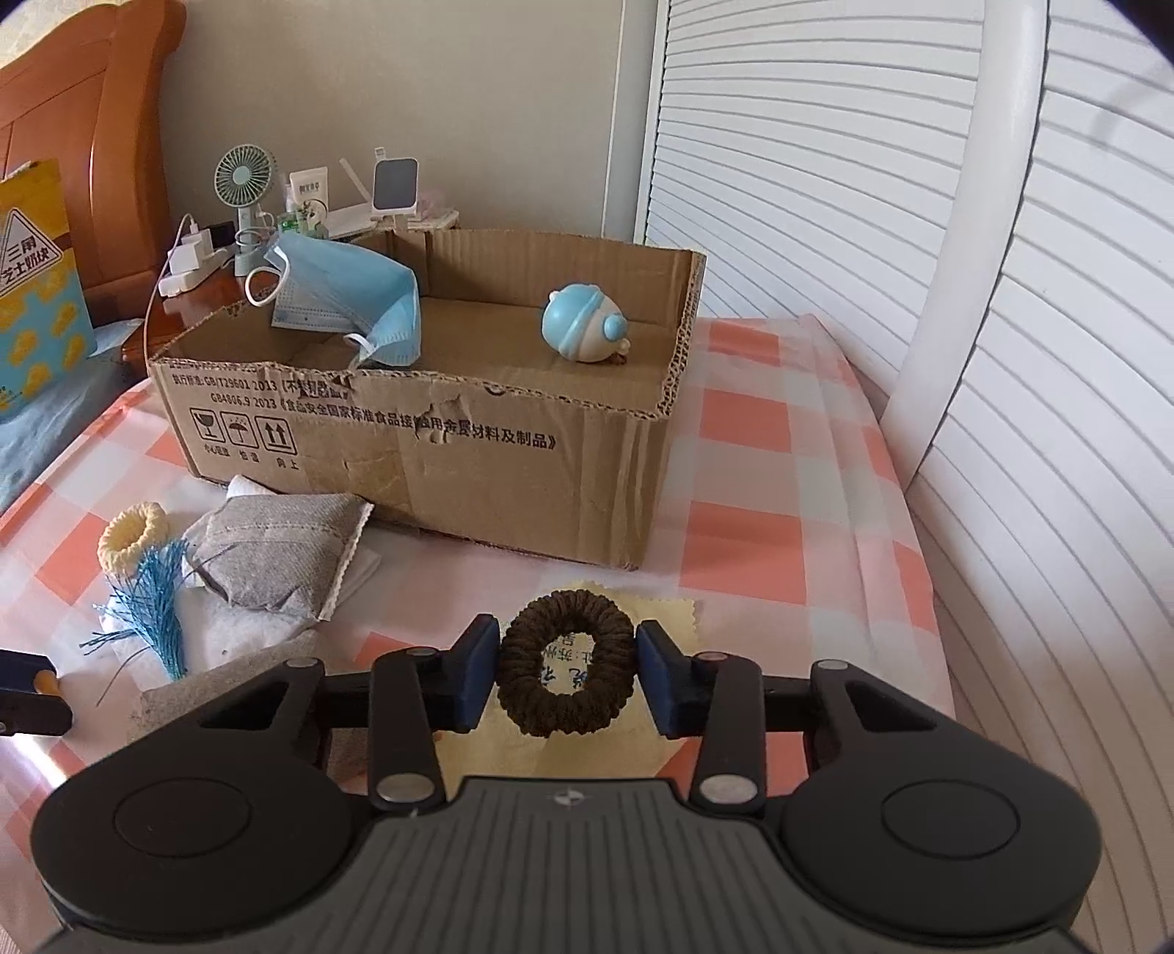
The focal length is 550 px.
[request] With pixel rows counted downward from the top edge, which has the smaller row number, the brown scrunchie or the round blue-and-white plush toy?
[reply] The round blue-and-white plush toy
[request] Reading the photo row by row from the bottom, which of the brown scrunchie or the round blue-and-white plush toy would you reach first?
[reply] The brown scrunchie
[request] With a depth crop keeping only points farther than some threshold, which of the brown scrunchie or the round blue-and-white plush toy could be kept while the other is removed?
[reply] The round blue-and-white plush toy
